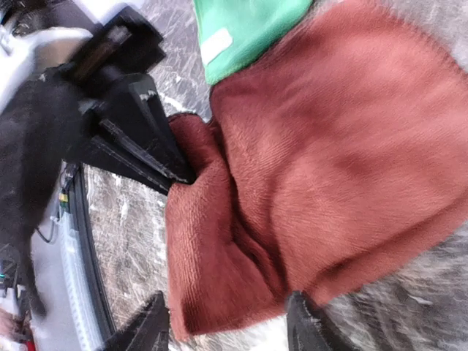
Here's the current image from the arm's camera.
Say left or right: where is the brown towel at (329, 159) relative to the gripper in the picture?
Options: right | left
right
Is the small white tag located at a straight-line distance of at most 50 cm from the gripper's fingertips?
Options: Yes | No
Yes
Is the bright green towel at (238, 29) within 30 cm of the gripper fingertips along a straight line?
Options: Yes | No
Yes
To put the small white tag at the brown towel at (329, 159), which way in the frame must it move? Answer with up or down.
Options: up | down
down
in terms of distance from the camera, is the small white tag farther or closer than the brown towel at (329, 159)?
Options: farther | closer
farther
